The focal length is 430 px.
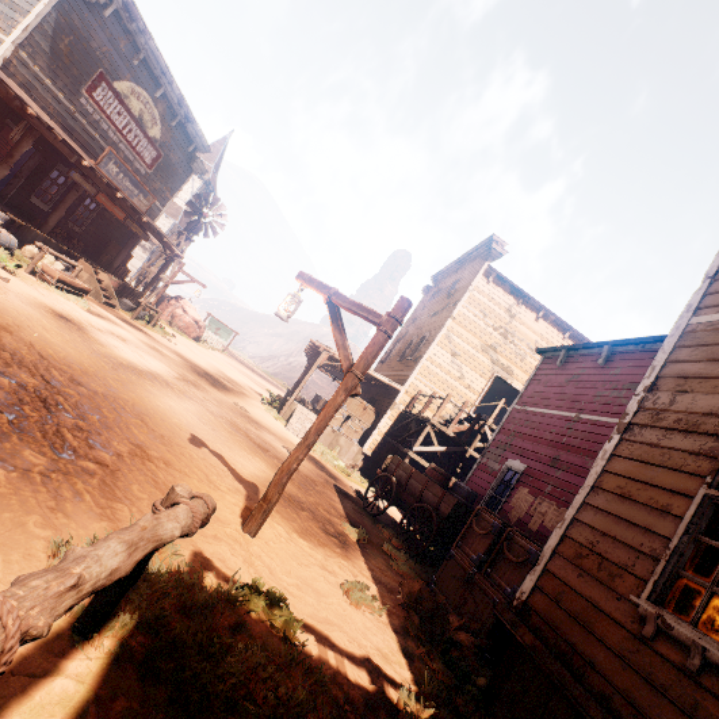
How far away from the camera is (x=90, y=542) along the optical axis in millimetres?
2980

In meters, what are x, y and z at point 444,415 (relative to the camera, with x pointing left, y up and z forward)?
(-3.83, -2.51, 19.71)

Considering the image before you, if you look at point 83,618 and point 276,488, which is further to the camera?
point 276,488

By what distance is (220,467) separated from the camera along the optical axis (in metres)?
6.69

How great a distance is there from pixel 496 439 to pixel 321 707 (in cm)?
1168

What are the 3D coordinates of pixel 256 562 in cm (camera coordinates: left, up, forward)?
(106, -209, 445)

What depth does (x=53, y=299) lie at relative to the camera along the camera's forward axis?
10.7 meters

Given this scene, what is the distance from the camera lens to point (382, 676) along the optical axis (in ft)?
13.3

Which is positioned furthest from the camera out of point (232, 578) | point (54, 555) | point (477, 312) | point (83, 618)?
point (477, 312)

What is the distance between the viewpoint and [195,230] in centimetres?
2655

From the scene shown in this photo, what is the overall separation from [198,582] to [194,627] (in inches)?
18.6

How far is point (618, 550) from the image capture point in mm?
4262

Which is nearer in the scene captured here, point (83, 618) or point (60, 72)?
point (83, 618)

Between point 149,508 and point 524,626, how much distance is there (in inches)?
155

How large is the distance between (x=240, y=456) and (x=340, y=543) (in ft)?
8.20

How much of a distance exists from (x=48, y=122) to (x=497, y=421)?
25.8 metres

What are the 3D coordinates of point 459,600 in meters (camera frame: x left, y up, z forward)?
(-1.62, -3.92, 7.13)

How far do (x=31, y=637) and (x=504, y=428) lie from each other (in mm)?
13779

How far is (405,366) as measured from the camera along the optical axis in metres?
21.6

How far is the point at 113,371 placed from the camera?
7.95 metres

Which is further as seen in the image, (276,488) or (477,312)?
(477,312)

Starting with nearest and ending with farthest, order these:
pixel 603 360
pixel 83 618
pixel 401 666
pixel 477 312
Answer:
pixel 83 618 → pixel 401 666 → pixel 603 360 → pixel 477 312

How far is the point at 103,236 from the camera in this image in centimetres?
1924
